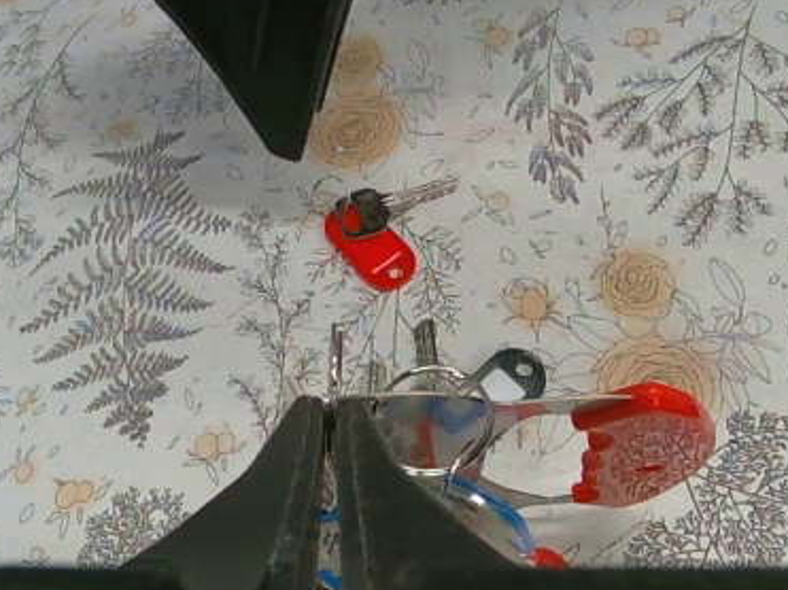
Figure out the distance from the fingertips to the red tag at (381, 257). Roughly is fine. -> approx. 0.19 metres
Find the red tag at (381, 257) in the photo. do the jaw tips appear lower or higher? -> lower
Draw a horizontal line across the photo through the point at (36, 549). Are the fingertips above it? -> yes
